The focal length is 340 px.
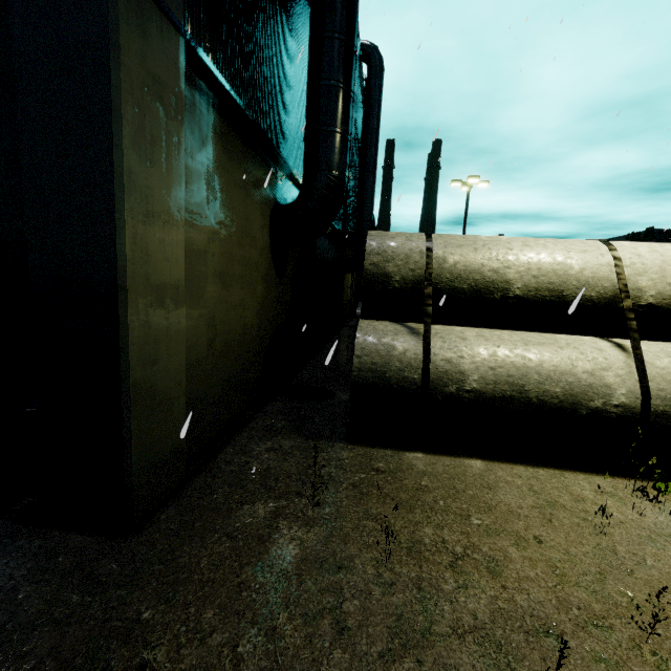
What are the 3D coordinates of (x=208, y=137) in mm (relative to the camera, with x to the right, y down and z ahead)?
(-1717, -2665, 4523)

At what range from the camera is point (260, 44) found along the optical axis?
5.93 m

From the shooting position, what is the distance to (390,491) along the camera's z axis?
4340mm

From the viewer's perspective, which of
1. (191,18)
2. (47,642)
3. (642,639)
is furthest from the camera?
(191,18)

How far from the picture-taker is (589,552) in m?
3.51

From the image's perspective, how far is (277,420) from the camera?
6289 mm

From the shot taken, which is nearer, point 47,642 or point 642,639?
point 47,642

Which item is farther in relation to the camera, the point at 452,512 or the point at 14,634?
the point at 452,512

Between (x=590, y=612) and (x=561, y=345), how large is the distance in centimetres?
370

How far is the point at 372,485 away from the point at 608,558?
253cm

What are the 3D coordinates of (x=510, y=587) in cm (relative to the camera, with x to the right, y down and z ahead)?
(157, 227, 302)

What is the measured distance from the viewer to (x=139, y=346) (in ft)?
10.7

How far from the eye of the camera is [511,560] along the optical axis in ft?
10.9

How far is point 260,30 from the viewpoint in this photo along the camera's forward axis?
5.89 meters

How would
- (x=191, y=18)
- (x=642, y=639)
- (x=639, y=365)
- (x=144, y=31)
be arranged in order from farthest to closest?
(x=639, y=365), (x=191, y=18), (x=144, y=31), (x=642, y=639)

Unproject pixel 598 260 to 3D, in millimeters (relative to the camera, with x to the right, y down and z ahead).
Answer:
(4498, -1284, 5746)

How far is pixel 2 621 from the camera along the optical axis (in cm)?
246

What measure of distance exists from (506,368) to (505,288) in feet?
4.94

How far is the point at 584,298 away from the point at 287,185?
665cm

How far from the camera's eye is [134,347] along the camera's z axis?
10.5ft

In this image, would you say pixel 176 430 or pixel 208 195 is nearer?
pixel 176 430

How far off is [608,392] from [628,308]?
1.49 m

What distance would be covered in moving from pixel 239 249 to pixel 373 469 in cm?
417
